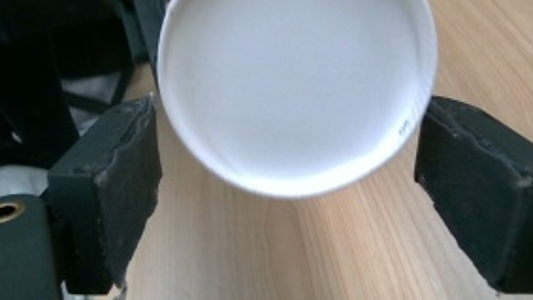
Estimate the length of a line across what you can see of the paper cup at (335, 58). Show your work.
Actual span ≈ 5.9 cm
Edge pixels: (159, 58), (436, 58)
Apparent span = 436 − 159 = 277 px
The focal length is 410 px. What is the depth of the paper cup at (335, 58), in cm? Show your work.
Depth = focal length × actual span ÷ apparent span = 410 × 5.9 ÷ 277 = 8.7 cm
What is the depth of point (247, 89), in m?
0.101
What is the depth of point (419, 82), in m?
0.090
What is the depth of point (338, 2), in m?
0.088
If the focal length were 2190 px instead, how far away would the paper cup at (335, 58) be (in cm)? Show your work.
Depth = focal length × actual span ÷ apparent span = 2190 × 5.9 ÷ 277 = 46.6 cm
